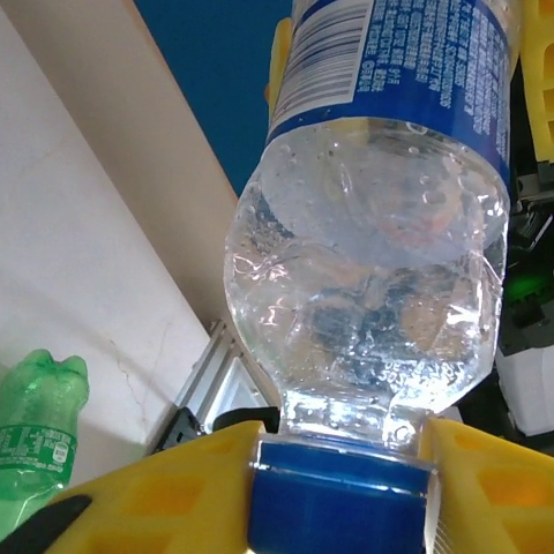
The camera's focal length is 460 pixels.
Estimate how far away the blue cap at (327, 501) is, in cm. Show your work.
True size ≈ 2.7 cm
Endpoints: (251, 496), (425, 509)
Size in pixels = sqrt((425 - 251)^2 + (509 - 496)^2) = 174 px
Depth = focal length * true size / size in pixels = 460 * 2.7 / 174 = 7.1 cm
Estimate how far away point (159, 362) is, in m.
0.56
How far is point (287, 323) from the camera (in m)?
0.08
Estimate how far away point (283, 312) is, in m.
0.08
